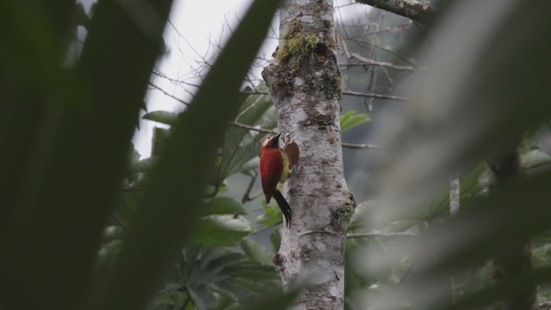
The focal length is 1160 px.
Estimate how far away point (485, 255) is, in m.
1.04
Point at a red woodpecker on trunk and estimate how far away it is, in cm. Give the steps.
Position in the image: (276, 170)
Endpoints: (275, 135), (287, 226)
Size in the image = √((287 − 275)² + (226 − 135)²) = 92 px
Real size ≈ 19.6 cm
Depth = focal length × real size ÷ size in the image = 1160 × 19.6 ÷ 92 = 247.1 cm
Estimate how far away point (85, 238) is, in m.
1.07
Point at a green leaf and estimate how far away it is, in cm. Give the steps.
Position in the image: (220, 230)
Endpoints: (191, 233), (251, 227)
Size in the image = √((251 − 191)² + (233 − 227)²) = 60 px
Real size ≈ 16.3 cm
Depth = focal length × real size ÷ size in the image = 1160 × 16.3 ÷ 60 = 315.1 cm
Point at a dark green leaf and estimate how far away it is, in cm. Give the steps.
Position in the image: (162, 117)
Endpoints: (142, 116), (177, 119)
Size in the image = √((177 − 142)² + (119 − 116)²) = 35 px
Real size ≈ 9.0 cm
Depth = focal length × real size ÷ size in the image = 1160 × 9.0 ÷ 35 = 298.3 cm
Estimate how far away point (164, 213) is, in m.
1.06
